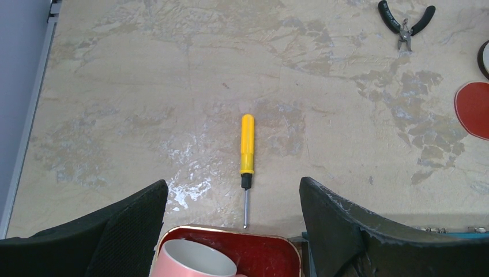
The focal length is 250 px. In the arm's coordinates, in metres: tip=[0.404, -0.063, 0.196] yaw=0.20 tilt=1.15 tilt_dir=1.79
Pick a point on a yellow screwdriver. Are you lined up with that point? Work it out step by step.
Yellow screwdriver: at (247, 171)
Spot straight below the gripper: (245, 204)
Gap right in the picture ≈ 0.002 m
Gap up in the picture ≈ 0.039 m
Picture right, in the arm's axes = (cos(yaw), sin(yaw)) = (cos(0.20), sin(0.20)) = (0.980, 0.199)
Picture up, in the arm's axes = (-sin(yaw), cos(yaw)) = (-0.199, 0.980)
Move = gap right × picture right + gap up × picture up = 0.002 × (0.980, 0.199) + 0.039 × (-0.199, 0.980) = (-0.006, 0.039) m
Goal = tip + move = (0.404, -0.063) + (-0.006, 0.039) = (0.398, -0.024) m
Distance to move = √((-0.006)² + 0.039²) = 0.039 m
Lined up (within 0.02 m)? 0.039 ≥ 0.02, so no
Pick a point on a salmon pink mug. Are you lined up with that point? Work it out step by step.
Salmon pink mug: at (187, 259)
Spot straight below the gripper: (245, 204)
Gap right in the picture ≈ -0.056 m
Gap up in the picture ≈ -0.058 m
Picture right, in the arm's axes = (cos(yaw), sin(yaw)) = (cos(0.20), sin(0.20)) = (0.980, 0.199)
Picture up, in the arm's axes = (-sin(yaw), cos(yaw)) = (-0.199, 0.980)
Move = gap right × picture right + gap up × picture up = -0.056 × (0.980, 0.199) + (-0.058) × (-0.199, 0.980) = (-0.043, -0.068) m
Goal = tip + move = (0.404, -0.063) + (-0.043, -0.068) = (0.361, -0.131) m
Distance to move = √((-0.043)² + (-0.068)²) = 0.080 m
Lined up (within 0.02 m)? 0.080 ≥ 0.02, so no
